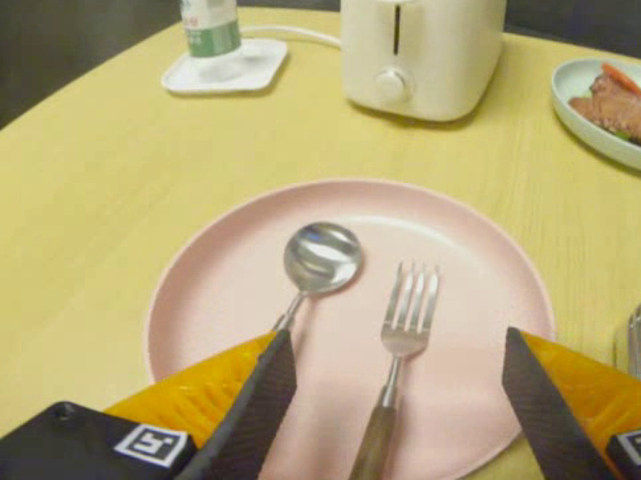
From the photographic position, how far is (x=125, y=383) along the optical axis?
0.767 feet

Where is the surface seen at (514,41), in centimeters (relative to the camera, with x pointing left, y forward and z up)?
(-25.2, 47.9, 30.1)

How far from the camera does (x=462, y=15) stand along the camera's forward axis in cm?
27.2

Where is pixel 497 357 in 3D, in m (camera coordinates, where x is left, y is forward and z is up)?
(-0.088, 0.209, -0.075)

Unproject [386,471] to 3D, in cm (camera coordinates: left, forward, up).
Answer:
(-2.3, 17.5, -12.6)

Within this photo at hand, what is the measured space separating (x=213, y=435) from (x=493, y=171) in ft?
0.979

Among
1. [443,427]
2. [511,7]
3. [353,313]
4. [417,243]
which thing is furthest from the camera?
[511,7]

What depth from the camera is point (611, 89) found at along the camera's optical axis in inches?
13.29

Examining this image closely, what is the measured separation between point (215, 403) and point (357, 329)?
138 mm

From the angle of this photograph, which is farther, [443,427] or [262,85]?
[262,85]

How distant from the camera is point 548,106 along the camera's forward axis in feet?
1.210

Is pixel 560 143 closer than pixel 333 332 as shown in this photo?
No

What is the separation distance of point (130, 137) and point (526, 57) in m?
0.470

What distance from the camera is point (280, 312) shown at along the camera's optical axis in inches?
9.80

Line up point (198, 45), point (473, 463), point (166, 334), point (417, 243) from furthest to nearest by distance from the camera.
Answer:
point (198, 45)
point (417, 243)
point (166, 334)
point (473, 463)

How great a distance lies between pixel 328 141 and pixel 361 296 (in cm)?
17.6

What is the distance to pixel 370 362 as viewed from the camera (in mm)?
225

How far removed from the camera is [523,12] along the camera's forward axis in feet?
1.724

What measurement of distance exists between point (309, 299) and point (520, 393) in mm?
148

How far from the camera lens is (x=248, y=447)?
10.4cm

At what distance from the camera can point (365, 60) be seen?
1.110 ft

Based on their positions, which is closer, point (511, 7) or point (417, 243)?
point (417, 243)

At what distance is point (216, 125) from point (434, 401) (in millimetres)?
331
